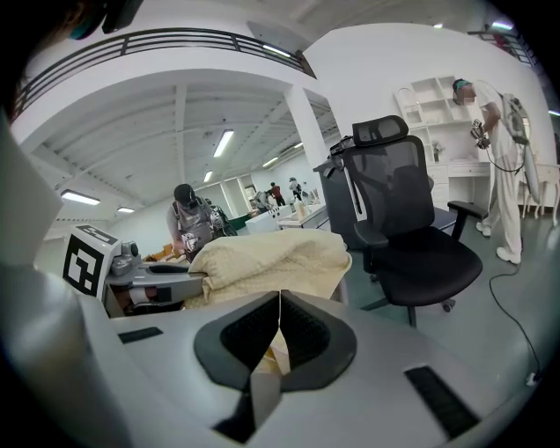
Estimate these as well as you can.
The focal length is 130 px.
* **camera-to-surface at (314,165) distance:** 1.8 m
* **the surface at (337,219) depth from viewpoint:** 1.4 m
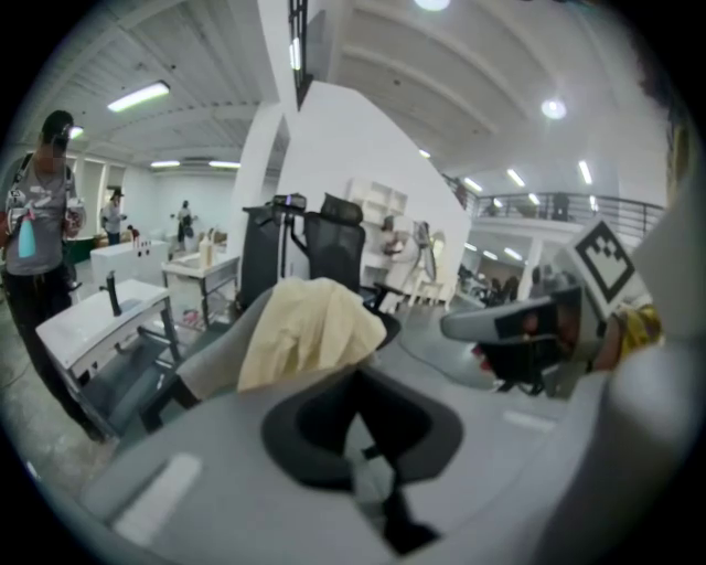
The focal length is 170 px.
* **camera-to-surface at (263,169) distance:** 1.5 m
* **the surface at (335,296) depth from viewpoint:** 0.4 m
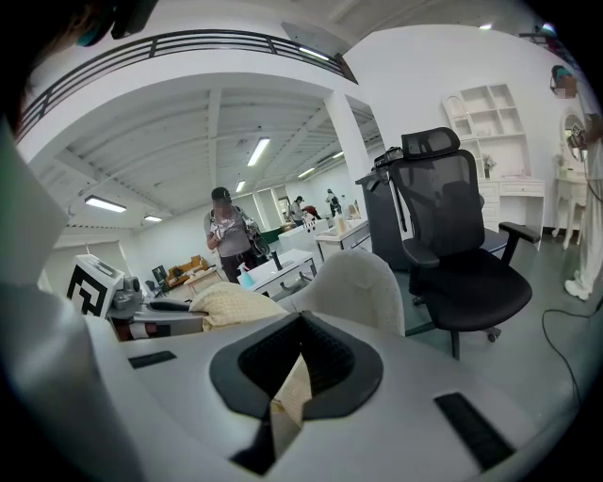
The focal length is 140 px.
* **camera-to-surface at (297,179) distance:** 4.9 m
* **the surface at (200,261) depth from viewpoint:** 4.8 m
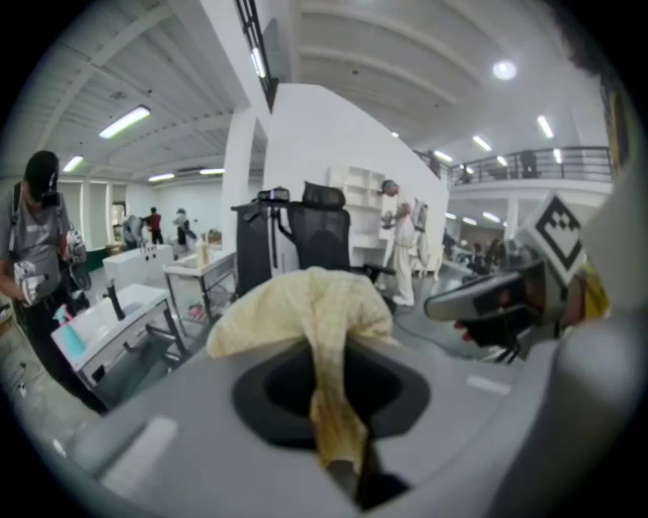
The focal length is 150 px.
* **camera-to-surface at (392,200) distance:** 2.6 m
* **the surface at (315,157) depth from viewpoint:** 2.3 m
